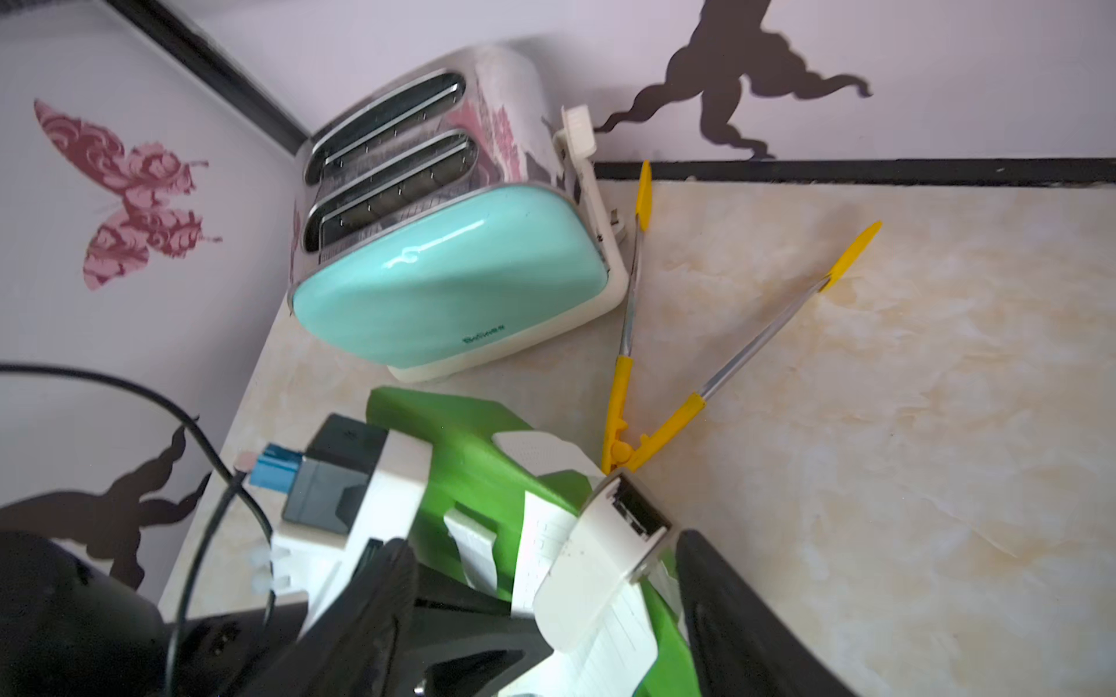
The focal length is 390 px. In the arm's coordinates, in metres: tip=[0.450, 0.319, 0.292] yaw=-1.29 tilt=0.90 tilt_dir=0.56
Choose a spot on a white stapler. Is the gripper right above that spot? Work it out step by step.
White stapler: pixel (603, 561)
Where the gripper would land: (590, 545)
Gap right in the picture ≈ 0.003 m
Gap up in the picture ≈ -0.005 m
Picture right, in the arm's axes = (cos(yaw), sin(yaw)) = (cos(-1.29), sin(-1.29)) = (0.277, -0.961)
Picture up, in the arm's axes = (-sin(yaw), cos(yaw)) = (0.961, 0.277)
Move = gap right · picture right + gap up · picture up = 0.003 · (0.277, -0.961) + (-0.005) · (0.961, 0.277) = (-0.004, -0.004) m
Goal = tip + move = (0.450, 0.319) + (-0.004, -0.004) = (0.446, 0.315) m
Length of the move = √((-0.004)² + (-0.004)²) = 0.006 m
Lined up (within 0.02 m)? 0.006 < 0.02, so yes
